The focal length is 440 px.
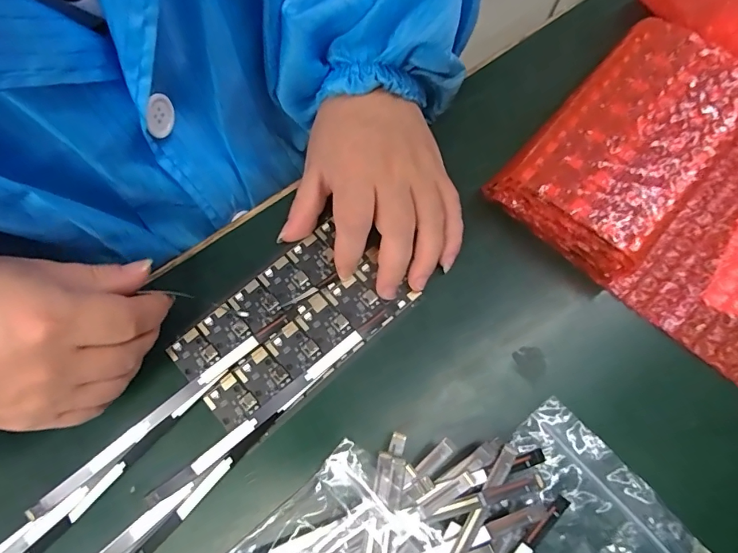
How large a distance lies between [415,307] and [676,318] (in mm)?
142

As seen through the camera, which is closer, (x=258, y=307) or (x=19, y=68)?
(x=19, y=68)

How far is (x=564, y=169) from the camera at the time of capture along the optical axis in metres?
0.26

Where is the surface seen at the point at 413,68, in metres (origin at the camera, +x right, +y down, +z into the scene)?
(0.024, -0.117, 0.266)

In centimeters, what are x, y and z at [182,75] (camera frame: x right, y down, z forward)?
(-9.2, -9.7, 21.7)

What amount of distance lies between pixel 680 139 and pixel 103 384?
1.089 feet

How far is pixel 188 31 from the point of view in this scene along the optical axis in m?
0.20

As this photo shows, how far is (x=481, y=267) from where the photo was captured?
10.73 inches

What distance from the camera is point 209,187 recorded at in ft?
0.85

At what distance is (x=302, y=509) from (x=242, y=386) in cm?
7.3

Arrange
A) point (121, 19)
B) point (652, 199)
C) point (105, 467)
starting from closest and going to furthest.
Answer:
1. point (121, 19)
2. point (105, 467)
3. point (652, 199)

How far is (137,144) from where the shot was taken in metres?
0.21

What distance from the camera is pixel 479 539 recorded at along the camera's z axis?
0.20 meters

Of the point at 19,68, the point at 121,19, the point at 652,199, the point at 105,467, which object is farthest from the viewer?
the point at 652,199

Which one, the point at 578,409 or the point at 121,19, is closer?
the point at 121,19

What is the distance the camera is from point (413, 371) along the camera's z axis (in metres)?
0.25

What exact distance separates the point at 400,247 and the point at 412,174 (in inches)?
1.59

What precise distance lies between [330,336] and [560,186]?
151mm

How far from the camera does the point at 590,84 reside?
0.28 metres

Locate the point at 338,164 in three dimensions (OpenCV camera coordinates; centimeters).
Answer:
(-1.8, -6.0, 24.6)

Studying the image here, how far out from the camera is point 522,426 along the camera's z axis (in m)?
0.24

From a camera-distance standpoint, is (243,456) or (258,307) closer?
(243,456)

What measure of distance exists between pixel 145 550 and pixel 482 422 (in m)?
0.19
